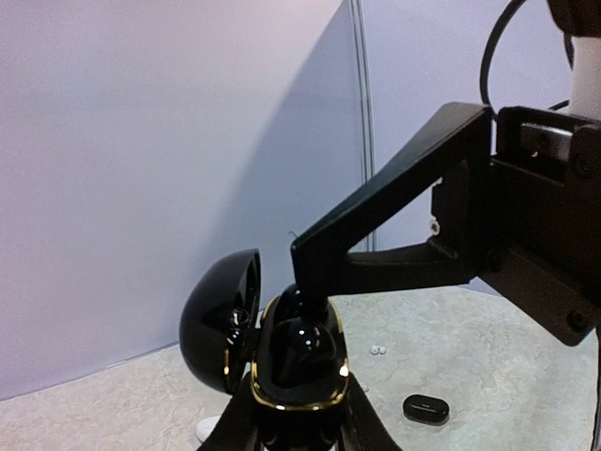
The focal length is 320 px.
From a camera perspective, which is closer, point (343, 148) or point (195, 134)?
point (195, 134)

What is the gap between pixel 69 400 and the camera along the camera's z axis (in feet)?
1.280

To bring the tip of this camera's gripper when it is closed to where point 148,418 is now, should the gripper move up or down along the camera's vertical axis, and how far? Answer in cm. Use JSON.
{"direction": "down", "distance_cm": 24.4}

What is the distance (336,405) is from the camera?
6.1 centimetres

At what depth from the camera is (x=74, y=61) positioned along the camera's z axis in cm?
42.4

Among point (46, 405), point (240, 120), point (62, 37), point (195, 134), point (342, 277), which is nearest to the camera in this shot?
point (342, 277)

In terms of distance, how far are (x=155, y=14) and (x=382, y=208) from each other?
2.171 feet

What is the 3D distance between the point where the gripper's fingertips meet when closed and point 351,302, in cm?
67.9

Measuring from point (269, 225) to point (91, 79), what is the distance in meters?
0.501

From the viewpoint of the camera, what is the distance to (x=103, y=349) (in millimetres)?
511

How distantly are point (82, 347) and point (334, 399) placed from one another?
2.051 ft

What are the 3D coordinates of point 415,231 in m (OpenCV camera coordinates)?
(0.348, 0.031, 0.905)

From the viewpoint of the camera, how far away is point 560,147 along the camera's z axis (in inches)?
2.99

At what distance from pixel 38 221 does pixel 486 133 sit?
23.81 inches

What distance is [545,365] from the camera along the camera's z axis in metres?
0.398

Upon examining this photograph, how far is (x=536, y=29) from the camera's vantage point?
507 millimetres

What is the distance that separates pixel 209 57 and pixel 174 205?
1.050 feet

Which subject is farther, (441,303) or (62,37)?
(441,303)

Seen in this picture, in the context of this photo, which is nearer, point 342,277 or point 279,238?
point 342,277

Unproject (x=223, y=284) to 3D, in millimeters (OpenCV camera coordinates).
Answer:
(-20, 17, 83)

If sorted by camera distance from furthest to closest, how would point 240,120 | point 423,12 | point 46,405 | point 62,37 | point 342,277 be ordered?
point 423,12 → point 240,120 → point 62,37 → point 46,405 → point 342,277

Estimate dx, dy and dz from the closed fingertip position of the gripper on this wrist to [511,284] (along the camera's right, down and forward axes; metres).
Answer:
(0.076, -0.030, 0.003)

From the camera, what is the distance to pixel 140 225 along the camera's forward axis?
0.553 metres

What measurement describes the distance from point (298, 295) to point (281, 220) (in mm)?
693

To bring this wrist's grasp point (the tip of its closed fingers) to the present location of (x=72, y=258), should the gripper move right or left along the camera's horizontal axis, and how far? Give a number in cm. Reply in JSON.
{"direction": "left", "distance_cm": 40.0}

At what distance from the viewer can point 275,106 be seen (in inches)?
28.75

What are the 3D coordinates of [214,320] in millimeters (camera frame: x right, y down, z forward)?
(-21, 25, 76)
